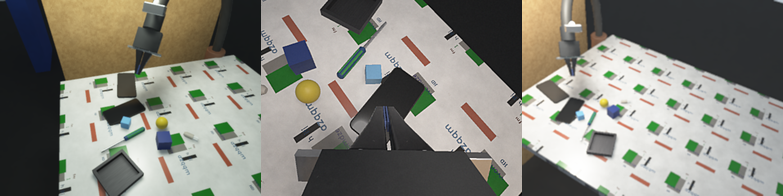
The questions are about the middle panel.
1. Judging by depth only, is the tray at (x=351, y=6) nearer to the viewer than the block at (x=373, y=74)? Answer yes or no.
No.
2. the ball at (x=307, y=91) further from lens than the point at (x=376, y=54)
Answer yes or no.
No.
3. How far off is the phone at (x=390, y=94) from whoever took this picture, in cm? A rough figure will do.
32 centimeters.
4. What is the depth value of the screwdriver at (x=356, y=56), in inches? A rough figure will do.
13 inches.
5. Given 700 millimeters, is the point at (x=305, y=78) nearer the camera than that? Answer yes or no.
Yes.
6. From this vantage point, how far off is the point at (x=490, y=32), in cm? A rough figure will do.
137 centimeters.
